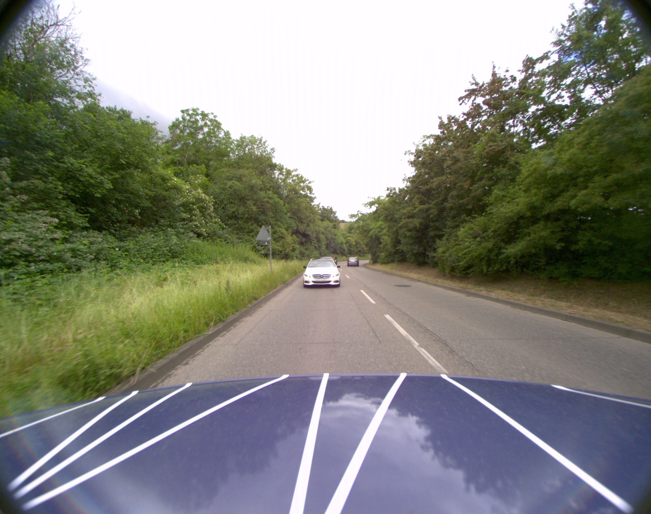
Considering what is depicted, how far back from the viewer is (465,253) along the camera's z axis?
9857 mm

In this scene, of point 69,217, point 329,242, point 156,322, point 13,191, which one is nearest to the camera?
point 156,322

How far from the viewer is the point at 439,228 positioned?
48.7 feet

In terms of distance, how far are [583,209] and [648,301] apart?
2.84 metres

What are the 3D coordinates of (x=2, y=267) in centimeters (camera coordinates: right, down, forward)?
(-864, 21, 609)

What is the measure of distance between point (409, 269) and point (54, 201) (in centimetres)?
2126

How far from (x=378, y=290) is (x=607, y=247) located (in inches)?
283

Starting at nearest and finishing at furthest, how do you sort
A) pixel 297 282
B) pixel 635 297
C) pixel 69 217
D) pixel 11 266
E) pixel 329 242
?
pixel 635 297 → pixel 11 266 → pixel 69 217 → pixel 297 282 → pixel 329 242

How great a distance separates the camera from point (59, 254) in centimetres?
750

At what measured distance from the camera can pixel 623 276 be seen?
574cm

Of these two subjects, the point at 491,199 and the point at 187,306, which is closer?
the point at 187,306

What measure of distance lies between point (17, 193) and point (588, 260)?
720 inches

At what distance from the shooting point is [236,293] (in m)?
6.94

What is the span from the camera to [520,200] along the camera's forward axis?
27.0 ft

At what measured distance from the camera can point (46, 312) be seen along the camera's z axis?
4835 mm

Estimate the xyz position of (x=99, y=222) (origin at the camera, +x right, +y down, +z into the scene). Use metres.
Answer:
(-12.50, -2.01, 12.56)

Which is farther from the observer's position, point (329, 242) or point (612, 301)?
point (329, 242)

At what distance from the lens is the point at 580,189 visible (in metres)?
5.01

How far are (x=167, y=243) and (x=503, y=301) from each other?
56.4 feet

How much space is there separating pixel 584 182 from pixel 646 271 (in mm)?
2850

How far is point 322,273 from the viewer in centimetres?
1128

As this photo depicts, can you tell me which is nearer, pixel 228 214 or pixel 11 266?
pixel 11 266

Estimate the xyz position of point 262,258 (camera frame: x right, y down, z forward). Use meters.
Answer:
(-5.89, -0.06, 20.82)
